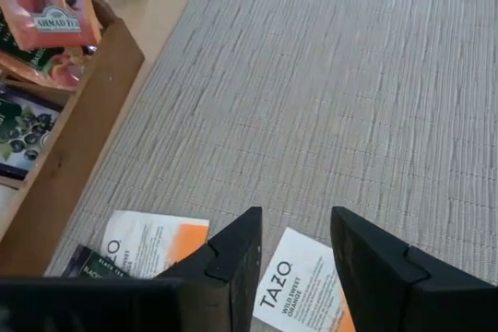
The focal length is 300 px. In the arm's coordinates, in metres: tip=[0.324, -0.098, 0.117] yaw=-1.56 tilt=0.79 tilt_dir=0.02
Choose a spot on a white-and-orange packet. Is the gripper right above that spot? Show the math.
White-and-orange packet: at (296, 290)
Where the gripper would land: (278, 267)
Offset right in the picture ≈ 0.013 m
Offset up in the picture ≈ -0.016 m
Picture right, in the arm's axes = (cos(yaw), sin(yaw)) = (cos(-1.56), sin(-1.56)) = (0.011, -1.000)
Picture up, in the arm's axes = (-sin(yaw), cos(yaw)) = (1.000, 0.011)
Move = offset right × picture right + offset up × picture up = 0.013 × (0.011, -1.000) + (-0.016) × (1.000, 0.011) = (-0.016, -0.013) m
Goal = tip + move = (0.324, -0.098) + (-0.016, -0.013) = (0.308, -0.111) m
Length of the move = √((-0.016)² + (-0.013)²) = 0.021 m
Lined up (within 0.02 m)? 0.021 ≥ 0.02, so no
